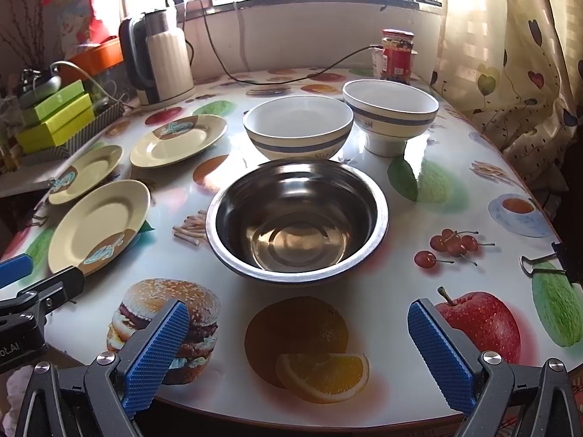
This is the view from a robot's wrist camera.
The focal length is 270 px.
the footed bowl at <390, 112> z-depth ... 22.8 cm
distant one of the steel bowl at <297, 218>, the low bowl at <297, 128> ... the low bowl
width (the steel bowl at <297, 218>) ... 12.6 cm
